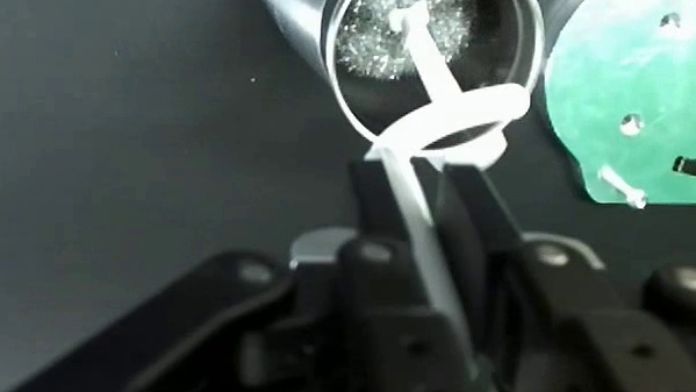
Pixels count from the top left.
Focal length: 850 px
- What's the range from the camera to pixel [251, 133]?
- ~0.570 meters
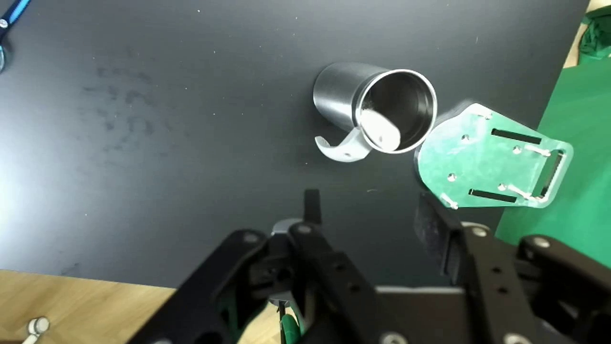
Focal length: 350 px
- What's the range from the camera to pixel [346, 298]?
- ~0.083 meters
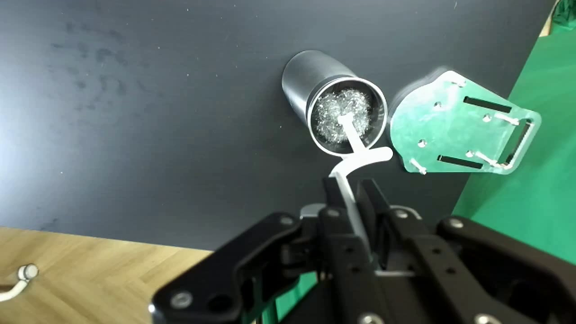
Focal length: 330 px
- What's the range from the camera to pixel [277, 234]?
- ~0.111 meters
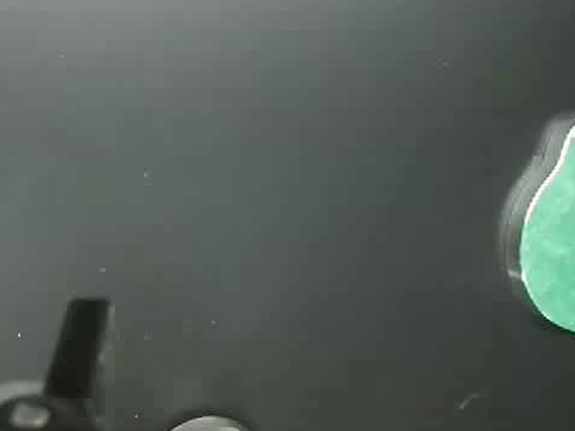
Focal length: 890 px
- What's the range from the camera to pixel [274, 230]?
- ~0.630 meters
